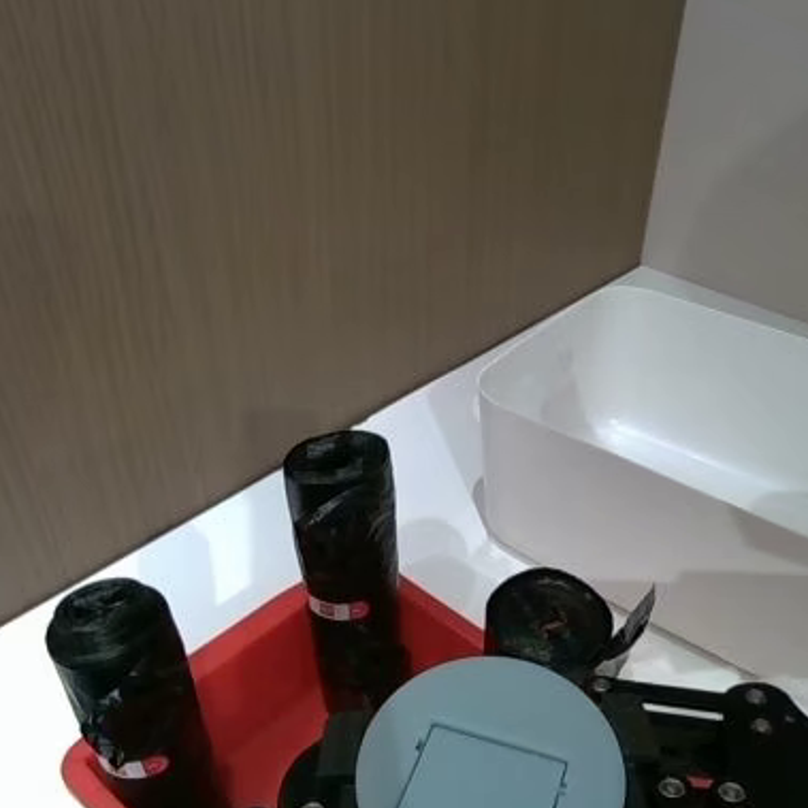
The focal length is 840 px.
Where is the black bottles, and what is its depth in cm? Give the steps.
Location: (346, 561)
Edges: (304, 578), (397, 564)
Apparent size = √((397 − 304)² + (578 − 564)²) = 94 px
Actual size ≈ 4.3 cm
Depth = focal length × actual size / apparent size = 840 × 4.3 / 94 = 38.4 cm
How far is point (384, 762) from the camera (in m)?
0.161
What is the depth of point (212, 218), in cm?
48.7
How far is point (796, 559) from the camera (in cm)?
40.0
